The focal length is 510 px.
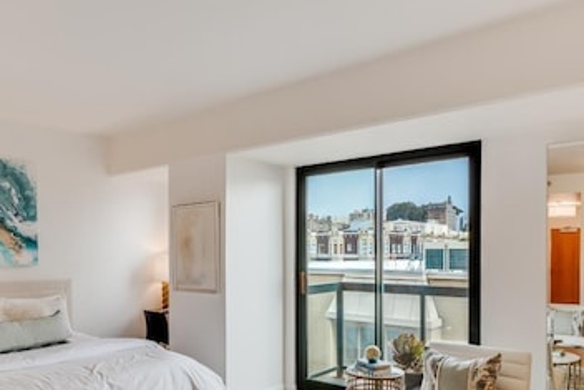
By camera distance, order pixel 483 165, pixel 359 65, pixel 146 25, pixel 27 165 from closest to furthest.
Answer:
pixel 146 25, pixel 359 65, pixel 483 165, pixel 27 165

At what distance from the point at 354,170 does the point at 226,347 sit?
1.98 m

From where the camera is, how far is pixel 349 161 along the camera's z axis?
15.8 feet

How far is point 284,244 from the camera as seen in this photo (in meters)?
5.07

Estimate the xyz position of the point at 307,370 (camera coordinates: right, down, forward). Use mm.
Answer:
(152, 1731, 4867)

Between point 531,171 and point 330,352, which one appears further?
point 330,352

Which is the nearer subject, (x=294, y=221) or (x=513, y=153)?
(x=513, y=153)

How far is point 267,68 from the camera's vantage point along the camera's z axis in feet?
11.2

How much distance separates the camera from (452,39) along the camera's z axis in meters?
2.99

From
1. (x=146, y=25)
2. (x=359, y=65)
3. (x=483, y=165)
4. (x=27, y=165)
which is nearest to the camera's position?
(x=146, y=25)

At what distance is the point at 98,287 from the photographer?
5.09m

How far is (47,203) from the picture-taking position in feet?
15.8

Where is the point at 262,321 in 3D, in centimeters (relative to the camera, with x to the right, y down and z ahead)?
(-28, 120, 472)

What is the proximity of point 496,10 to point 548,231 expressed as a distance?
167 cm

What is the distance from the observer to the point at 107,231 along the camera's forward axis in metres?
5.24

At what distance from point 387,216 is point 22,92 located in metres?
3.12

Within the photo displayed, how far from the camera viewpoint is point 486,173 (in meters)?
3.96

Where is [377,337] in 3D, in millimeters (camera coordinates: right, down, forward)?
(772, 1305, 4575)

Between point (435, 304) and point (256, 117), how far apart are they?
2.12 meters

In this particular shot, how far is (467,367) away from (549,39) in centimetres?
184

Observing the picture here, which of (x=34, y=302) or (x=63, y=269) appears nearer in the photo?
(x=34, y=302)

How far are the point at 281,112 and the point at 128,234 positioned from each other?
256 cm

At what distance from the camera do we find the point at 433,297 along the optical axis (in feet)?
14.0
